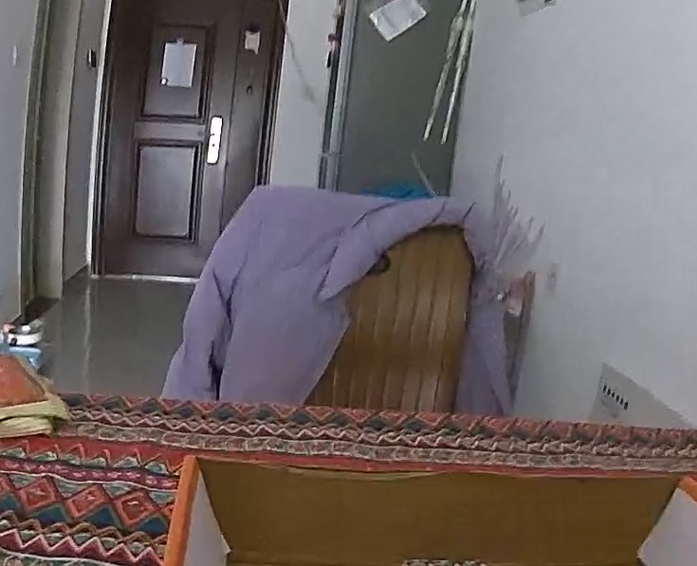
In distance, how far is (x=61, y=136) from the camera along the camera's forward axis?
380.5cm

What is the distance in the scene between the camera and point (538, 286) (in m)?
2.103

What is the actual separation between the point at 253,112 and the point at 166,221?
0.936 meters

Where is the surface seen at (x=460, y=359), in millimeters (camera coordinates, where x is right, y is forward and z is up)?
(202, 1266, -136)

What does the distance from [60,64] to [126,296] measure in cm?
145.0

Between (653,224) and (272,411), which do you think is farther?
(653,224)

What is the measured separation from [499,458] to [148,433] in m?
0.312

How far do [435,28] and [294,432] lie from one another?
275.2 centimetres

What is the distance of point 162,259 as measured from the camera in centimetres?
470.5

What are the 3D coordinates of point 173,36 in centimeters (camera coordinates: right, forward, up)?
(-115.7, 449.6, 169.4)

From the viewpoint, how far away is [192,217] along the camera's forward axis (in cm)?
471.0

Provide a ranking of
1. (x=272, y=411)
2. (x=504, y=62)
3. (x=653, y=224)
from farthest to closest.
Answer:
(x=504, y=62) > (x=653, y=224) > (x=272, y=411)

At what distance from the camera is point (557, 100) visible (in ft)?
6.833

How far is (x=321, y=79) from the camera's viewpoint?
4661 mm

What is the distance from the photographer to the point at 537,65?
7.359 feet

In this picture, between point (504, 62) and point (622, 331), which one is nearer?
point (622, 331)

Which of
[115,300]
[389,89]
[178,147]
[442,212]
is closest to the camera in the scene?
[442,212]

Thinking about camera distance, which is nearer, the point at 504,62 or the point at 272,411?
the point at 272,411

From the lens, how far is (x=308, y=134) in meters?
4.733

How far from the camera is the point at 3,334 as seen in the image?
2698mm

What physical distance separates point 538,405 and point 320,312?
1.039m

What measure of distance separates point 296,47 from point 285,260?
12.211 feet

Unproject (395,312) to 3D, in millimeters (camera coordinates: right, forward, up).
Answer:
(83, 1241, -51)
